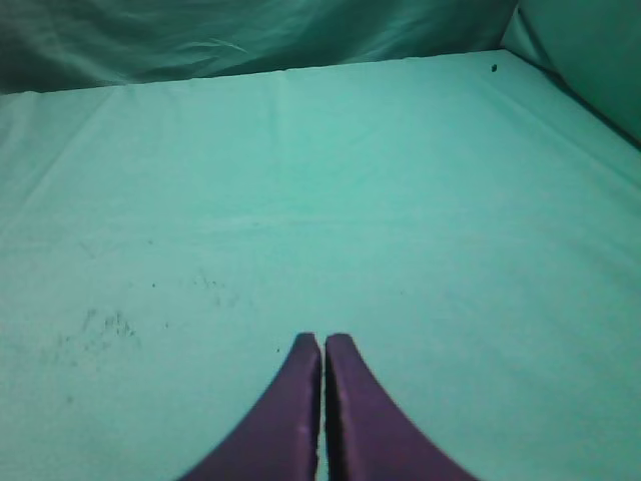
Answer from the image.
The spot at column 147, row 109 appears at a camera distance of 0.621 metres.
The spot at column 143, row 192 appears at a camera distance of 0.463 metres.
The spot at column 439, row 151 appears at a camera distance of 0.468 metres.
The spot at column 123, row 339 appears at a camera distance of 0.321 metres.
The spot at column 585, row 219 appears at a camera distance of 0.366 metres.
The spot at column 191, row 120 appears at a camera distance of 0.583 metres.
